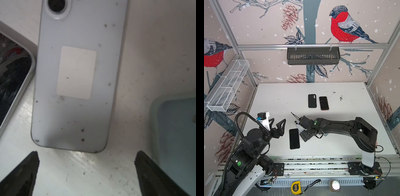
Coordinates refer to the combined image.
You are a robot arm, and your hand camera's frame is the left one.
(1) how much left or right till im lined up with the light blue phone case at (191, 141)
Solution: right: 105 mm
(2) Need to align with the pale phone at (76, 78): what's my horizontal and vertical correction?
Solution: left: 8 mm, up: 49 mm
(3) Is the light blue phone case at (191, 141) still farther away than 9 mm along the line the tool tip is pointing? Write 1 for yes and 0 for no.
Solution: 1
